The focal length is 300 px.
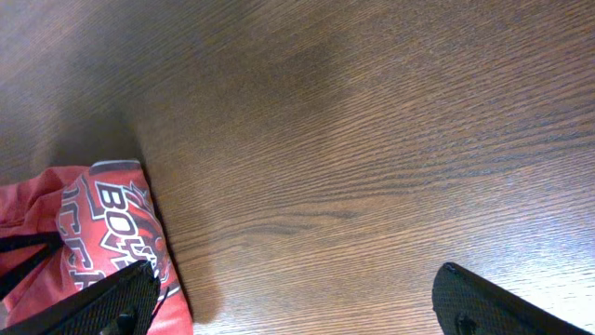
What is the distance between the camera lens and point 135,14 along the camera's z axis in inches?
11.65

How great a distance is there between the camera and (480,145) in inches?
7.80

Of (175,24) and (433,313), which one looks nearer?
(433,313)

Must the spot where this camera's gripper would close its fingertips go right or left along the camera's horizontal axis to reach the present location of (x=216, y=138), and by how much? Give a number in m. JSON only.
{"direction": "left", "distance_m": 0.070}

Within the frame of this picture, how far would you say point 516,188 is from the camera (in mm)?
192

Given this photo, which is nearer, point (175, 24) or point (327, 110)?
point (327, 110)

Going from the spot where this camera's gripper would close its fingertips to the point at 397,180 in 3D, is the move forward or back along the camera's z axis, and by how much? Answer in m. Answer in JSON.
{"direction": "forward", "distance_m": 0.123}

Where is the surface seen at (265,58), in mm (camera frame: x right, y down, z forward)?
(-24, -89, 249)

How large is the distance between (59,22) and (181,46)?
0.576 feet

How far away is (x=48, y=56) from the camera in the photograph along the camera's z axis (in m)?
0.345

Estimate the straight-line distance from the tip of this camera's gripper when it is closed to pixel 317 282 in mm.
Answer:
162

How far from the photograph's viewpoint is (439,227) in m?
0.210

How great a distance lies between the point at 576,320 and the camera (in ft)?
0.609

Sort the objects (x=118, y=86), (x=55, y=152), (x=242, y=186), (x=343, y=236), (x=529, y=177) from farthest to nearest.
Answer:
(x=55, y=152) → (x=118, y=86) → (x=242, y=186) → (x=343, y=236) → (x=529, y=177)

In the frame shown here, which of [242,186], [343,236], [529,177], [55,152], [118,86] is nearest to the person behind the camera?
[529,177]

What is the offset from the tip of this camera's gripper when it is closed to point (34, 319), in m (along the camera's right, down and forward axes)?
(-0.051, -0.005, -0.036)

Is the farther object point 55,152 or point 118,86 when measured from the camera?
point 55,152

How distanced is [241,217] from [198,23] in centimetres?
17.8

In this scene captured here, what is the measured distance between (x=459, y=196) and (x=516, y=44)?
103 millimetres

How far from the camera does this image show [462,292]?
81 millimetres

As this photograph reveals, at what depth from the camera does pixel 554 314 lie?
189 mm

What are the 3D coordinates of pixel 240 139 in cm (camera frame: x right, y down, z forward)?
(-4.7, -2.4, 26.2)

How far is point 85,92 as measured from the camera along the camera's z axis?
0.327m

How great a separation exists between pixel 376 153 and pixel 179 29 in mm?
211

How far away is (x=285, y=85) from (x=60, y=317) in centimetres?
21.2

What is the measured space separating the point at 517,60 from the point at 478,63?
0.071 feet

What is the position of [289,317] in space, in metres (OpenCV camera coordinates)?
(-0.004, 0.128, 0.255)
